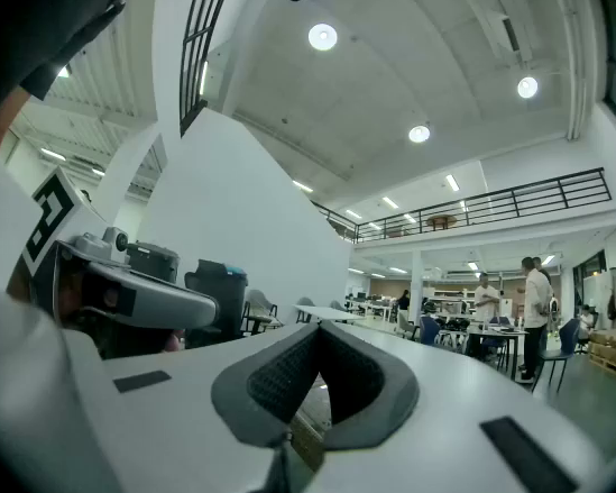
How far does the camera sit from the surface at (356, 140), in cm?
506.8 cm
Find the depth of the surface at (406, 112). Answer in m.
3.558 m
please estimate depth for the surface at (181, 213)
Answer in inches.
82.8 in
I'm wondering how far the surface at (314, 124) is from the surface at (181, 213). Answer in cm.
491.7 cm
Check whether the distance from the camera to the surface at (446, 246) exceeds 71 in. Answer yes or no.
yes
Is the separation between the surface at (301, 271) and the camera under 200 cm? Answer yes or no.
no
